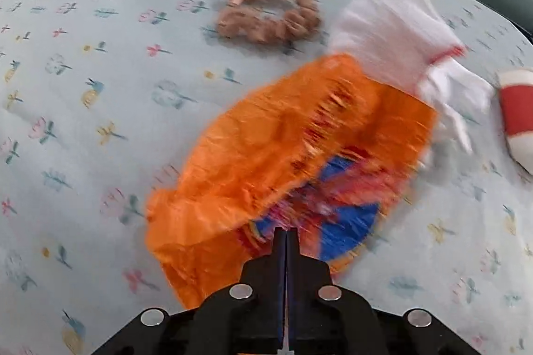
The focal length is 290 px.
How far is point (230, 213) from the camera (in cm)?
10.3
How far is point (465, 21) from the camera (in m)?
0.26
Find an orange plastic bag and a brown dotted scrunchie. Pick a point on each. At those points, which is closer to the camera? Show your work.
Orange plastic bag: at (325, 143), depth ≈ 12.3 cm
Brown dotted scrunchie: at (299, 23), depth ≈ 17.4 cm
Compare the depths: 12.3 < 17.4
Answer: orange plastic bag
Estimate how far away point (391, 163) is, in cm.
12.9
